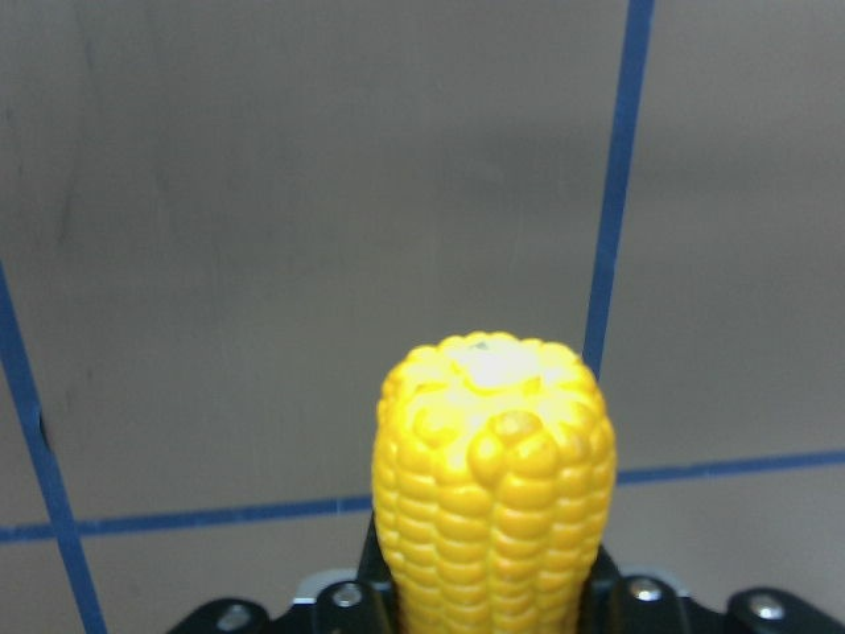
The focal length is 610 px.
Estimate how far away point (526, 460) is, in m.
0.101
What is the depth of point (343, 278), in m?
0.240
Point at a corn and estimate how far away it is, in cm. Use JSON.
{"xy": [494, 456], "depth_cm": 10.1}
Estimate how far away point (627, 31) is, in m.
0.218
